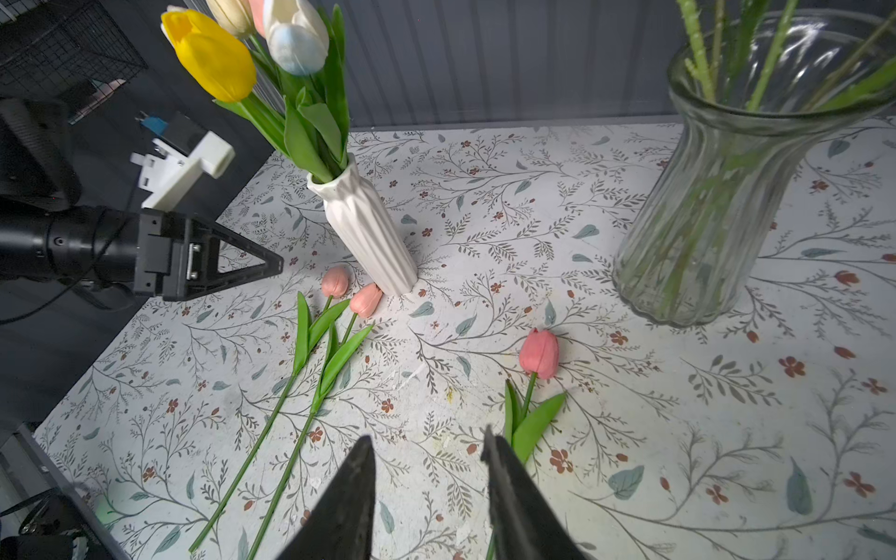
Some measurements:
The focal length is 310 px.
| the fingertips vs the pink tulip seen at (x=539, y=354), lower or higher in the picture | Lower |
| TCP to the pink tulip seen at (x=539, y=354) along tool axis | 17.3 centimeters |
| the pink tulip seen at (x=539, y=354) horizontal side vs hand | Right |
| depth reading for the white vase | 32.1 centimeters |
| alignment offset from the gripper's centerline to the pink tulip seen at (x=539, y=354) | Right 9.8 centimeters, then down 10.9 centimeters |
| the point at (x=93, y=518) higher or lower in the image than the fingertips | Lower |
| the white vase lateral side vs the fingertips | Left |
